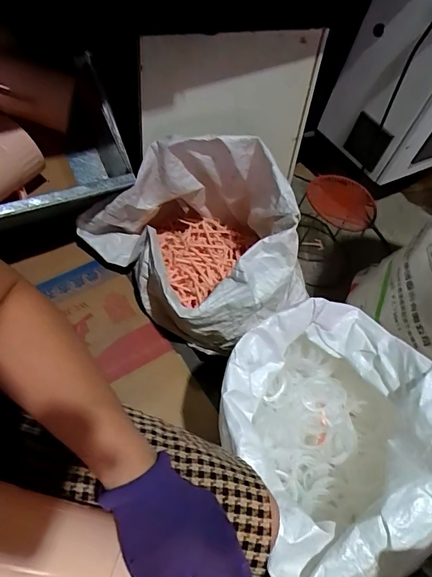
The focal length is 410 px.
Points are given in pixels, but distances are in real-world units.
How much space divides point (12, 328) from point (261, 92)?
1.001 meters

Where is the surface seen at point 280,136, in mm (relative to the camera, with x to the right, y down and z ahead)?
(206, -485, 1307)

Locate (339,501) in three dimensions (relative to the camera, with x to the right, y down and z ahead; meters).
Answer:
(0.205, 0.353, 0.680)

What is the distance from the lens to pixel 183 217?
1.120 meters

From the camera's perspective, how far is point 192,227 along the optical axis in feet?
3.723

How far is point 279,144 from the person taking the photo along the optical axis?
1.341 metres

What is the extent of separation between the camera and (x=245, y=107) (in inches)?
46.86

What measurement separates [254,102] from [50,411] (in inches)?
41.67

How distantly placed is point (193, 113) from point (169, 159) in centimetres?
23.2

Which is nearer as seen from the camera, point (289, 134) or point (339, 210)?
point (289, 134)

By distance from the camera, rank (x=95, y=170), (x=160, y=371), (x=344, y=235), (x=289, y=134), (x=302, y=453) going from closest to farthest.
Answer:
(x=302, y=453) → (x=160, y=371) → (x=95, y=170) → (x=289, y=134) → (x=344, y=235)

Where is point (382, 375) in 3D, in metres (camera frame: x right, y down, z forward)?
(0.273, 0.143, 0.672)

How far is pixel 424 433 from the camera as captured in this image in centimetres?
57.8

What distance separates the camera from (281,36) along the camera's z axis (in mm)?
1043

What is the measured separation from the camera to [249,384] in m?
0.644

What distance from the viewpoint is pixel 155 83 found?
98.9 centimetres

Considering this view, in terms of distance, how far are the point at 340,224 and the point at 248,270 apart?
0.524 m

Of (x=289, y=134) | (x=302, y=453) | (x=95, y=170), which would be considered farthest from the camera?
(x=289, y=134)

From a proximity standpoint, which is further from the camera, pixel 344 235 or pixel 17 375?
pixel 344 235

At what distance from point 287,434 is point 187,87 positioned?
32.87 inches

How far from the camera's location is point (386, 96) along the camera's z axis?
1.290m

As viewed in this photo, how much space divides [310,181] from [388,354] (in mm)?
1067
